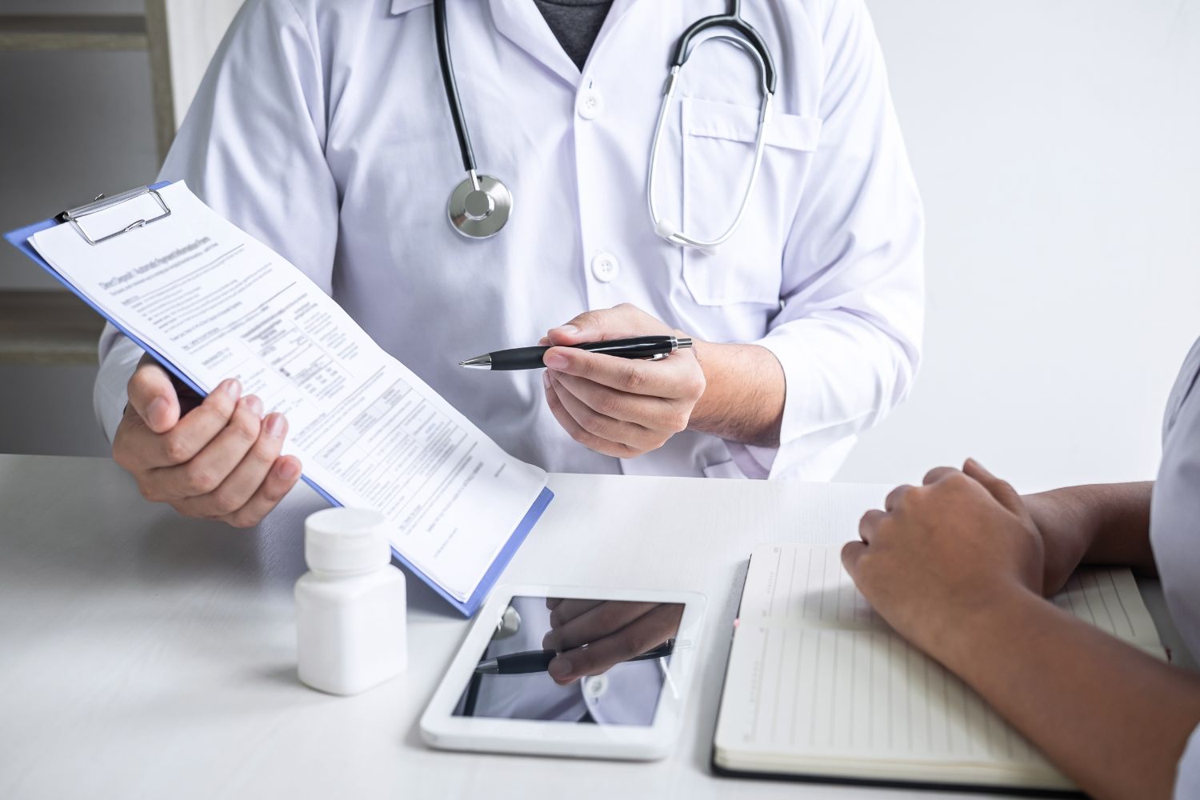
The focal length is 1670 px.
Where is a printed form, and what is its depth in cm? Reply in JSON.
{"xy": [305, 377], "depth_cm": 91.1}
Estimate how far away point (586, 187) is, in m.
1.143
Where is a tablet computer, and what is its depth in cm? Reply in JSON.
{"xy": [570, 674], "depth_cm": 80.1}
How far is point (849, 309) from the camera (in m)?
1.194
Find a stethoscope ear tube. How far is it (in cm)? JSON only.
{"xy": [758, 141], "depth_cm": 117.5}
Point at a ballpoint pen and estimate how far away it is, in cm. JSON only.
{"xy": [607, 348], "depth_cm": 97.3}
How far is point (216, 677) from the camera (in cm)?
80.9
